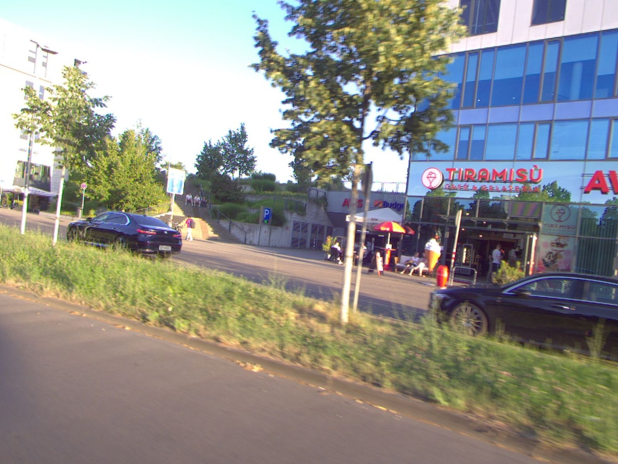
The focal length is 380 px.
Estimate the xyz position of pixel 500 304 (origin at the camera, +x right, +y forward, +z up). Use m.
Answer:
(3.33, 6.38, -1.21)

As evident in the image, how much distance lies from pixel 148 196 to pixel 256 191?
9.72 m

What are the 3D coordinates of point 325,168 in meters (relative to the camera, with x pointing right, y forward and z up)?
(0.31, 6.78, 1.08)

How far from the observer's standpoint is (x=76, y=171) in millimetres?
12333

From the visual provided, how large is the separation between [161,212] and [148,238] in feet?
72.5

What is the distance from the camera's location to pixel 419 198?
62.2ft

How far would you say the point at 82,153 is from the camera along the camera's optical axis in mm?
11615

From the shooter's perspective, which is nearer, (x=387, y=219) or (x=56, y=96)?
(x=56, y=96)

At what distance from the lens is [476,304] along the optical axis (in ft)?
21.9

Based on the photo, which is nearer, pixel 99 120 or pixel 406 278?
pixel 99 120

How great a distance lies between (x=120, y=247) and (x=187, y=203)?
25776 mm

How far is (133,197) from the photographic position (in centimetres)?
3397

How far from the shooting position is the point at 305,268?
1701 centimetres

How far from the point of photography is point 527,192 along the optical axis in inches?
637

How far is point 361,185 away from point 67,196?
45.0m

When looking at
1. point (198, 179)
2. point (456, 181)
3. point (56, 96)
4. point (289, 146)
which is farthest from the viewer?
point (198, 179)

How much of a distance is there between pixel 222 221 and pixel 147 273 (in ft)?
79.7

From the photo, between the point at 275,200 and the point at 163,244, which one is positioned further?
the point at 275,200

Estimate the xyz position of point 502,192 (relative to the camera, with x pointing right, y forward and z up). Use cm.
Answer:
(880, 1678, 173)

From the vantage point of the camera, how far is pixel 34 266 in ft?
26.9

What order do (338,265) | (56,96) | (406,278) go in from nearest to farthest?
(56,96)
(406,278)
(338,265)

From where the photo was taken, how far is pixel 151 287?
6.99 metres

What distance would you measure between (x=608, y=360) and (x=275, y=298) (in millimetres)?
5799
